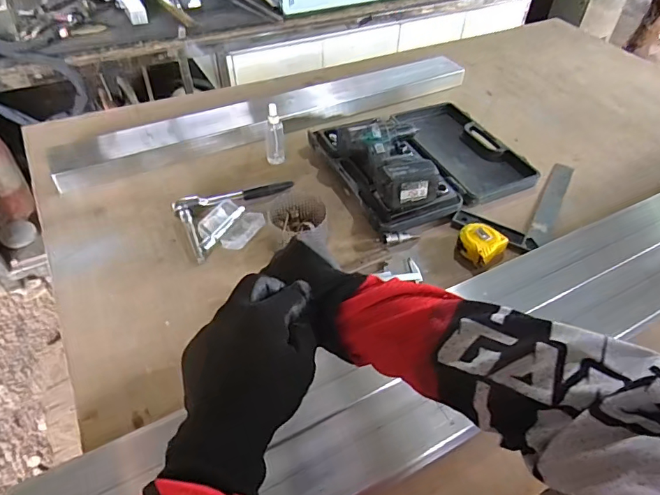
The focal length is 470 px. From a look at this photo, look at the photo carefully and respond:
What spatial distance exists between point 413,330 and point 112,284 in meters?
0.653

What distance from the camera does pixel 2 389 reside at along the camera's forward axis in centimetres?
158.7

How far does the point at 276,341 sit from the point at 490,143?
0.954 metres

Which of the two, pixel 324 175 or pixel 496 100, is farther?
pixel 496 100

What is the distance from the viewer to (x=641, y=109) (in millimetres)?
1279

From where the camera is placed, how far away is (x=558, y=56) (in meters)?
1.469

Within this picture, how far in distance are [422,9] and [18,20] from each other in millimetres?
1415

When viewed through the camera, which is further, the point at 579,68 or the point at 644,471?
the point at 579,68

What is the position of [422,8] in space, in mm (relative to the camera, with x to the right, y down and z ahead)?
(385, -981, 1880)

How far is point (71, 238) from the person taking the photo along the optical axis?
0.907 metres

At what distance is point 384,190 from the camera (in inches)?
34.26

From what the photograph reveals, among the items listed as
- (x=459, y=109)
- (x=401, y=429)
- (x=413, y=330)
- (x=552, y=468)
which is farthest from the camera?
(x=459, y=109)

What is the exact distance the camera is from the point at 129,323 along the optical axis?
2.558 feet

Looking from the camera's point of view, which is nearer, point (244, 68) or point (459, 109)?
point (459, 109)

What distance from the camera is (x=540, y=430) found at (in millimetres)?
303

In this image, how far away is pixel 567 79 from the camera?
4.597 feet

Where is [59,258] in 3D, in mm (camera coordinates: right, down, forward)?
(-481, 19, 869)

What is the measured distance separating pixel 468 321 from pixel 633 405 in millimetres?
112

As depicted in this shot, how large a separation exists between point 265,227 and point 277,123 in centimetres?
27.8

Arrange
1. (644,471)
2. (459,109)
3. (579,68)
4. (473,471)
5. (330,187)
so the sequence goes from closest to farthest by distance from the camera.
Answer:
(644,471) → (473,471) → (330,187) → (459,109) → (579,68)

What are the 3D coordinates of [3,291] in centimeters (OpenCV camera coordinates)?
(-117.4, 15.8, 177.0)

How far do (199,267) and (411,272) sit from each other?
0.388 m

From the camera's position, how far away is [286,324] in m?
0.340
